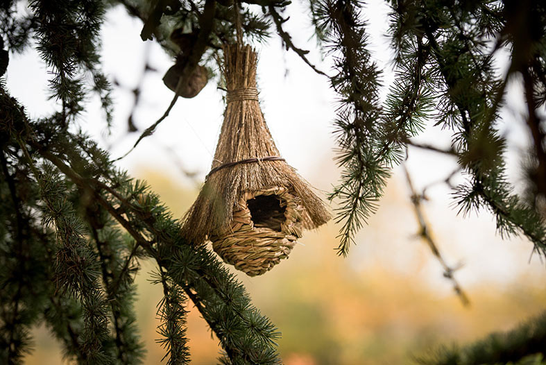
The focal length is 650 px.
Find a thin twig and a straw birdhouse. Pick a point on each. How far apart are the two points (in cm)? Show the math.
Thin twig: pixel (431, 241), depth ≈ 66.1 cm
Straw birdhouse: pixel (251, 182), depth ≈ 70.9 cm
Gap across the image ≈ 19.4 cm
Depth gap = 70.9 − 66.1 = 4.8 cm
Straight-line distance = √(gap across the image² + depth gap²) = √(19.4² + 4.8²) = 20.0 cm
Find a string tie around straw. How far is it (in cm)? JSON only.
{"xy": [243, 162], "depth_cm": 72.4}
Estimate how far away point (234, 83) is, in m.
0.76
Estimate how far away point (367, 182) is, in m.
0.63
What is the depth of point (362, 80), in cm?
63.3
